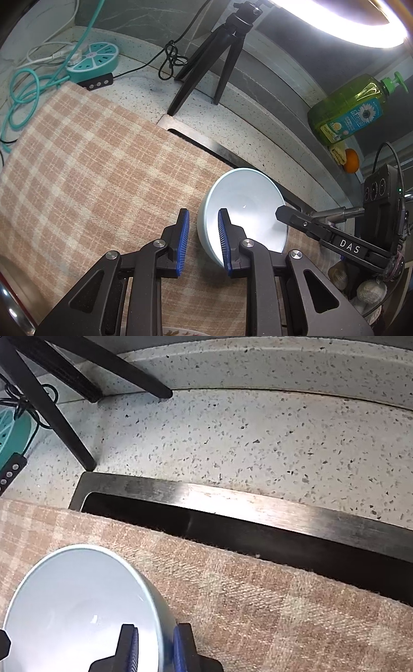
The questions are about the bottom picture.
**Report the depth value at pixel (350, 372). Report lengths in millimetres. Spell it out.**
One hundred ninety-one millimetres.

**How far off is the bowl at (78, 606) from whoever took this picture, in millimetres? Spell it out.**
One hundred forty-eight millimetres.

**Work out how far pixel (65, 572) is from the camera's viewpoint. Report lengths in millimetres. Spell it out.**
One hundred forty-eight millimetres.

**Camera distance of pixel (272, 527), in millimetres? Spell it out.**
Two hundred two millimetres.

